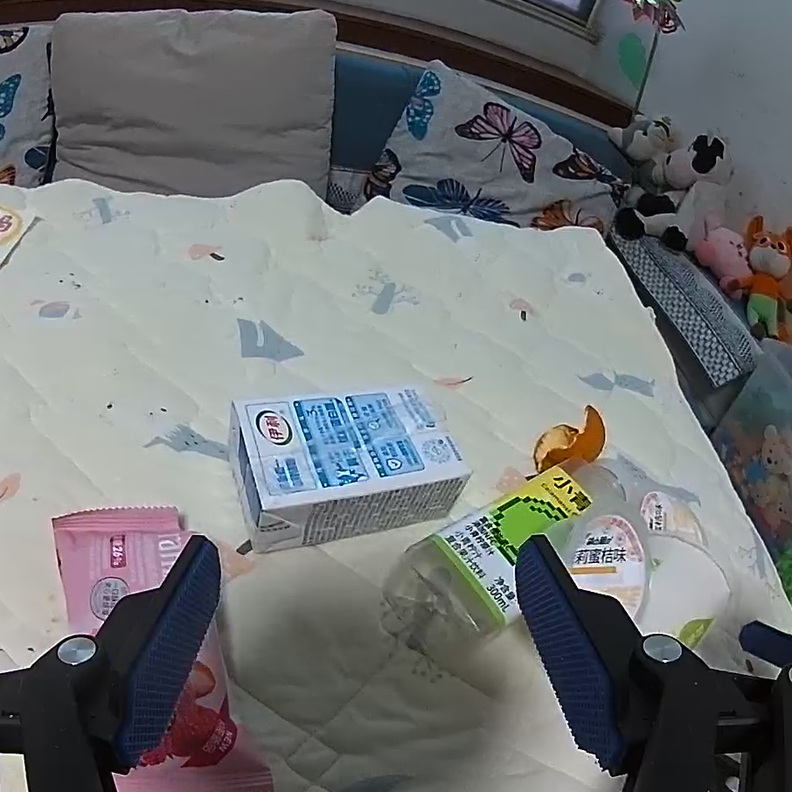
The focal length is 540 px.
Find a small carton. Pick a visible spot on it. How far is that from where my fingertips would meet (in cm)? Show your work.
Where the fingertips would meet: at (363, 547), depth: about 13.1 cm
Small carton: at (323, 468), depth: about 24.2 cm
Forward = object depth - fingertip depth = 24.2 - 13.1 = 11.1 cm
Right of the fingertips: about -1.8 cm
Down from the fingertips: about -0.7 cm
Total distance = sqrt(forward^2 + right^2 + down^2) = sqrt(11.1^2 + (-1.8)^2 + (-0.7)^2) = 11.3 cm
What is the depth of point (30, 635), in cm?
18.9
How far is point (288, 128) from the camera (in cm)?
97.1
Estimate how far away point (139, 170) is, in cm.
93.7
